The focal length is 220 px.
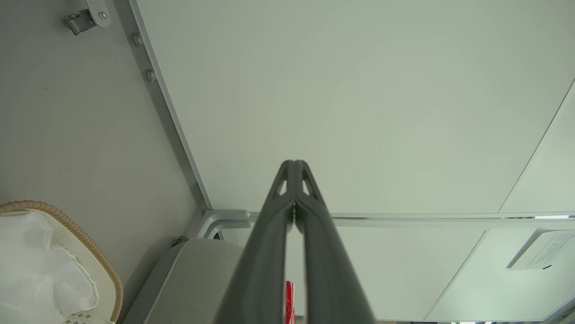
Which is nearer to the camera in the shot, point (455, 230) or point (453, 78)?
point (453, 78)

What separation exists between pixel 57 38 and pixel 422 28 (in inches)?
28.60

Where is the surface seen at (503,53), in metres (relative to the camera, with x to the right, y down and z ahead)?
(0.494, -0.270, 0.479)

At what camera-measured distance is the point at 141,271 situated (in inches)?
23.43

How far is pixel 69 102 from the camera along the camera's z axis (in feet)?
1.292

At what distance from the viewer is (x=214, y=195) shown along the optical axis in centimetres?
88.2

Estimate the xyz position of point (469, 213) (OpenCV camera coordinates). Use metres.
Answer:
(0.643, 0.150, 0.763)

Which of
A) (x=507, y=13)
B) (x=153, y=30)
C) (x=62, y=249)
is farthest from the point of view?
(x=153, y=30)

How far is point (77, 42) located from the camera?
0.395 meters

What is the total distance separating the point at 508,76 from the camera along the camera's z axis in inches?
19.75

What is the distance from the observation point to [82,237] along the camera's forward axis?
12.89 inches

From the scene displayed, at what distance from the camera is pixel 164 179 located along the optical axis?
67.7 cm

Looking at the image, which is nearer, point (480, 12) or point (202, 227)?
point (480, 12)

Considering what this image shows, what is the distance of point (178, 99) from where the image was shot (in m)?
0.666

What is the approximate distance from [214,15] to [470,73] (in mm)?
638

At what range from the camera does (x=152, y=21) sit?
54.8 cm

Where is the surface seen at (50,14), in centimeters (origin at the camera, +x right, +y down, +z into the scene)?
(-40.7, -26.7, 34.2)

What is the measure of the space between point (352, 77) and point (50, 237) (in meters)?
0.675

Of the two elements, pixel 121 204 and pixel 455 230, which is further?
pixel 455 230

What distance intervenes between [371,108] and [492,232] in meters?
0.670

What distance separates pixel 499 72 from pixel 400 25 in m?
0.270

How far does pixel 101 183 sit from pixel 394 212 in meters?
0.872

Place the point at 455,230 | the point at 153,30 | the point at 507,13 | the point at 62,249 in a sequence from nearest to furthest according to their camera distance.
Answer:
the point at 62,249 < the point at 507,13 < the point at 153,30 < the point at 455,230
